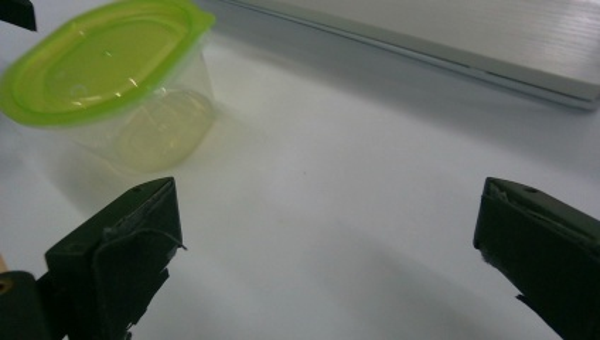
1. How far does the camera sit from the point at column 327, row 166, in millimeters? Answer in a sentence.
From the viewpoint of this photo, the point at column 327, row 166 is 167 mm away.
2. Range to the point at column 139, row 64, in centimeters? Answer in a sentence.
The camera is separated from the point at column 139, row 64 by 15.0 cm.
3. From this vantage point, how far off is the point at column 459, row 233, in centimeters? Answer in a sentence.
The range from the camera to the point at column 459, row 233 is 13.4 cm.
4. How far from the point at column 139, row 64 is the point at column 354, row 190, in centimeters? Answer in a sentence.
The segment joining the point at column 354, row 190 and the point at column 139, row 64 has a length of 12.3 cm.
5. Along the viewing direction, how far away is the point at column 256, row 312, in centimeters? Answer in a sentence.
From the viewpoint of this photo, the point at column 256, row 312 is 13.2 cm away.
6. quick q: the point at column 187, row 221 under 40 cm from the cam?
Yes
